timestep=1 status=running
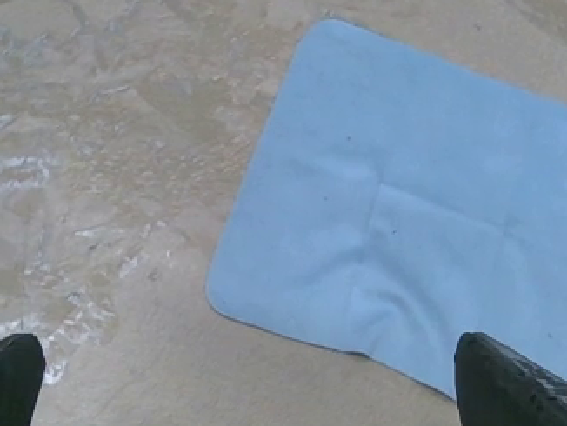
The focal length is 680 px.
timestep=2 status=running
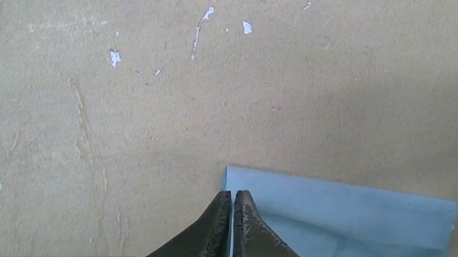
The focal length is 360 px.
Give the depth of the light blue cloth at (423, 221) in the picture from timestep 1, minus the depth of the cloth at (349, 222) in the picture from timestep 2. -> 0.055 meters.
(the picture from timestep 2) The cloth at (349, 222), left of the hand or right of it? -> Right.
